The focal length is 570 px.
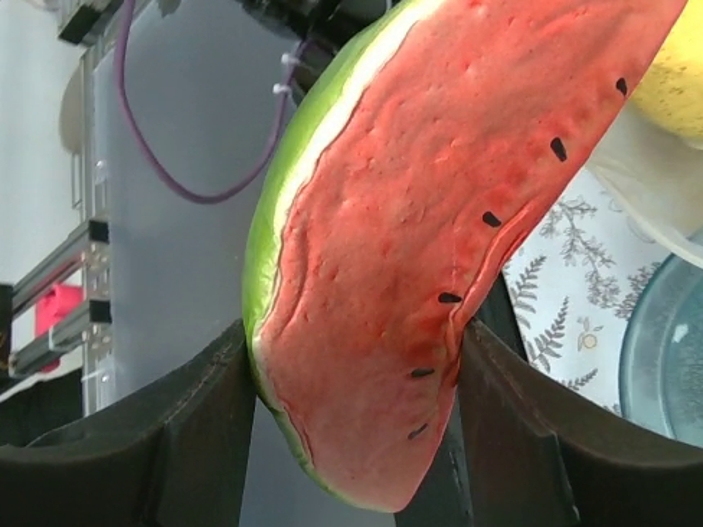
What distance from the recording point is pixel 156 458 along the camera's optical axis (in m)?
0.074

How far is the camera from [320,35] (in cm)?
42.2

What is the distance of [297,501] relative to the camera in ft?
1.469

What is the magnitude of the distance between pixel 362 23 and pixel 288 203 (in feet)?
1.163

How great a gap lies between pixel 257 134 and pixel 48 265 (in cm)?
45.6

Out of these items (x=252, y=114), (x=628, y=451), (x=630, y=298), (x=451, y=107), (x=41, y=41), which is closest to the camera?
(x=628, y=451)

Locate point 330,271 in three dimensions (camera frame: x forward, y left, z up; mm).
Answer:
(117, 4, -2)

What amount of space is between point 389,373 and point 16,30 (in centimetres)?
271.9

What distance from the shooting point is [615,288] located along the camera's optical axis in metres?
0.306

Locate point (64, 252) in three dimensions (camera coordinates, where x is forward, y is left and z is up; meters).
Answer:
(0.786, 0.396, 0.015)

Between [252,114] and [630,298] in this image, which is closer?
[630,298]

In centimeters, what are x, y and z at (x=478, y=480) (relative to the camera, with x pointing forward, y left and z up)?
(12.1, -2.7, -4.6)

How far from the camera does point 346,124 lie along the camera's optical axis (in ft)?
0.345

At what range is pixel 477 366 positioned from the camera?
0.392 ft

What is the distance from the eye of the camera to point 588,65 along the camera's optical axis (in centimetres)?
11.2

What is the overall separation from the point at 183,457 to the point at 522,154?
0.280ft

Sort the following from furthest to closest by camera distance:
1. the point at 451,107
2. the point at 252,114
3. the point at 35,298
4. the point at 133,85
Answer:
the point at 35,298, the point at 133,85, the point at 252,114, the point at 451,107

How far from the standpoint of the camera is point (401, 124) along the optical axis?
107 millimetres

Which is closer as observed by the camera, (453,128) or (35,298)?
(453,128)

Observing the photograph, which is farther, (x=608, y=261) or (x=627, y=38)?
(x=608, y=261)

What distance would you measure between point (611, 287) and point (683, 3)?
0.218 m

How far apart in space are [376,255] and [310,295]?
1.6 centimetres

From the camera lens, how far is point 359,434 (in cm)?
13.8
